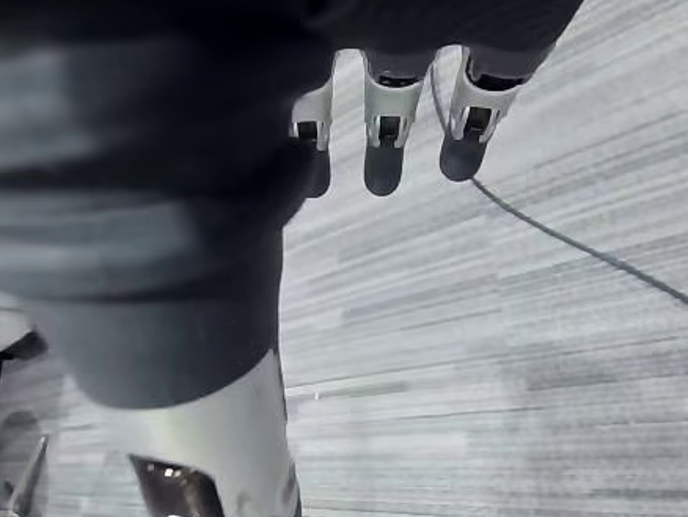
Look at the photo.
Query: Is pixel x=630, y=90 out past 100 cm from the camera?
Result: No
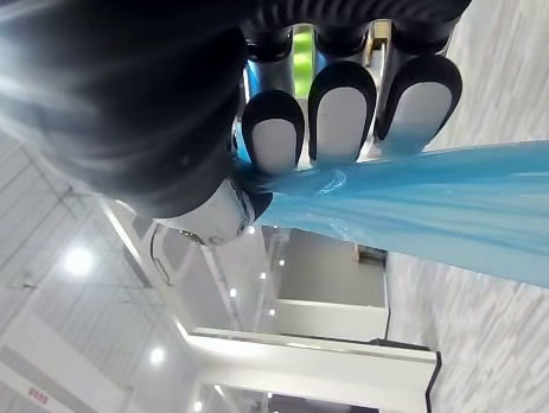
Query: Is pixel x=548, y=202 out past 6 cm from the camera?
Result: Yes
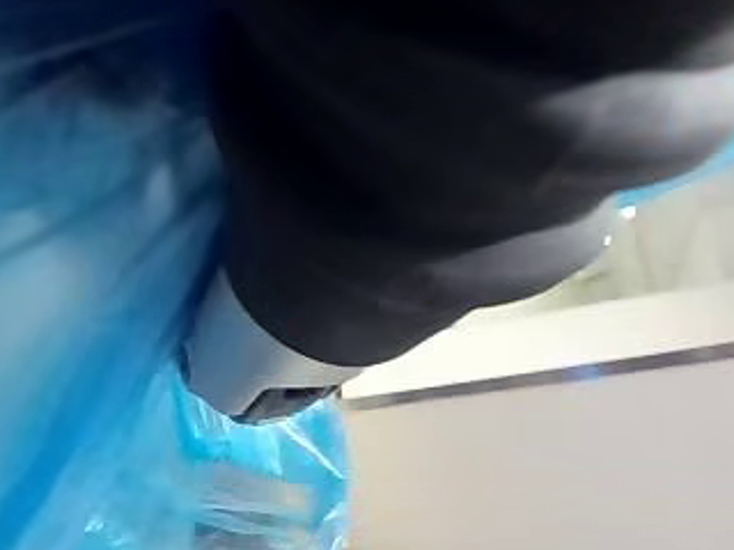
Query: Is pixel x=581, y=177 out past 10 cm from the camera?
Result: No
